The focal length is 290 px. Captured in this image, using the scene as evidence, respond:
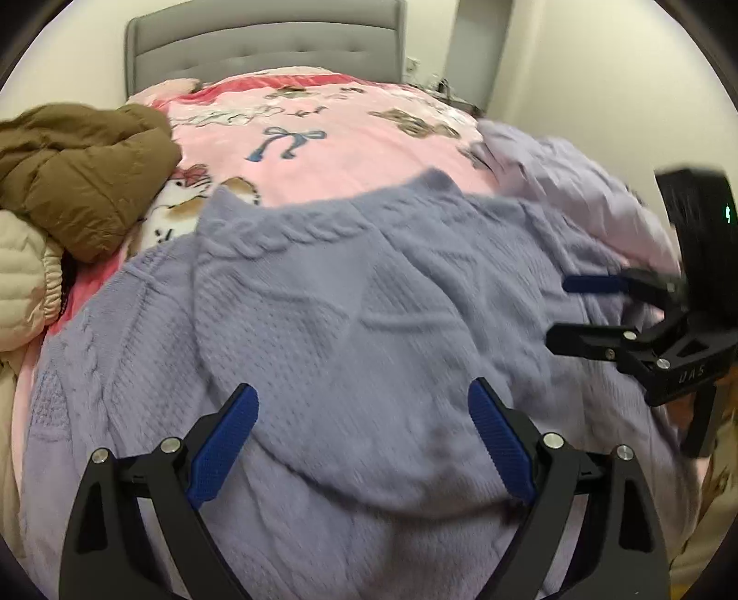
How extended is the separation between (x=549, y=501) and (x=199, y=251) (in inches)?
8.28

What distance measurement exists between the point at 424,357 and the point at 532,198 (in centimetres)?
32.4

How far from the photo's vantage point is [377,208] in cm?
24.4

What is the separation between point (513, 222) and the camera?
314 millimetres

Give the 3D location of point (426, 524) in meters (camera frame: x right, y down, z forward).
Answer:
(0.029, 0.112, 0.108)

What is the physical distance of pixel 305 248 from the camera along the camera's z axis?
7.62 inches

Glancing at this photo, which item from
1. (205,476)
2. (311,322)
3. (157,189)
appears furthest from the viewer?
(157,189)

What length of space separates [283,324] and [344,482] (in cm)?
9.5

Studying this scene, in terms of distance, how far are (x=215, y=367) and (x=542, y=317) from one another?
0.25 m

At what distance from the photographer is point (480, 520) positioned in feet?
0.35

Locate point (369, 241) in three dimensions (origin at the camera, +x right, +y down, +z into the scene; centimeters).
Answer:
(0.1, -4.4, 21.3)

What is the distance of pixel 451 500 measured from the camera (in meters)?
0.11

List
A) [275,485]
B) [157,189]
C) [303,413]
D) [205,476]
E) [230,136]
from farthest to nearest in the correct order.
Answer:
[230,136] > [157,189] > [303,413] > [275,485] > [205,476]

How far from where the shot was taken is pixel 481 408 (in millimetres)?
95

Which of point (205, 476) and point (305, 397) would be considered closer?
point (205, 476)

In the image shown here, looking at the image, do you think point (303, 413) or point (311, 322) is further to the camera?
point (311, 322)

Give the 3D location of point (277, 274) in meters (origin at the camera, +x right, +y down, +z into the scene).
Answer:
(-0.058, -0.016, 0.173)

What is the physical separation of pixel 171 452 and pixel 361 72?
1747 mm

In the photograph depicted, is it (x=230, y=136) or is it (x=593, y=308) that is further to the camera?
(x=230, y=136)

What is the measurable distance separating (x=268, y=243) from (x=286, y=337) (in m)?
0.07

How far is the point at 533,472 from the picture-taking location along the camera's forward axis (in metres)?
0.06

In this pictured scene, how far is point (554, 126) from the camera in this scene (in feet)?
5.60

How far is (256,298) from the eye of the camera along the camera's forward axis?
0.538 feet
